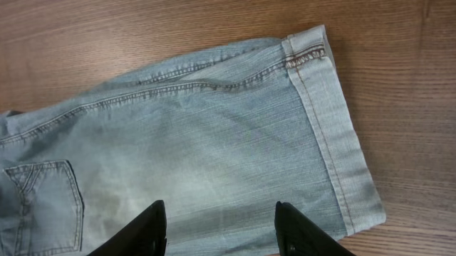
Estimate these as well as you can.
What is the current distance between the fingertips and the denim at [214, 132], in m?

0.163 m.

